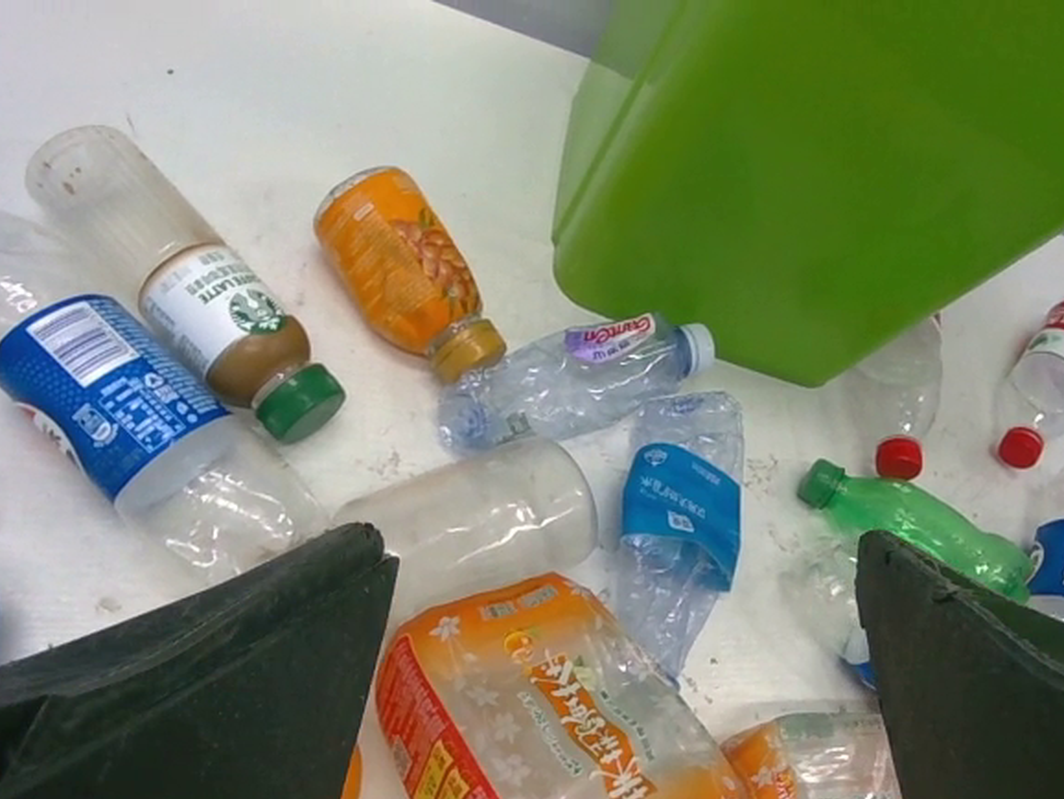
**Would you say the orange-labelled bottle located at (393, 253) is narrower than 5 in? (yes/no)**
Yes

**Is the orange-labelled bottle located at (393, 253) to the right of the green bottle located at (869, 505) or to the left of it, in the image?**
left

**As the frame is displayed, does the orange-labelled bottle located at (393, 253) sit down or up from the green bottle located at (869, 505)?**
up

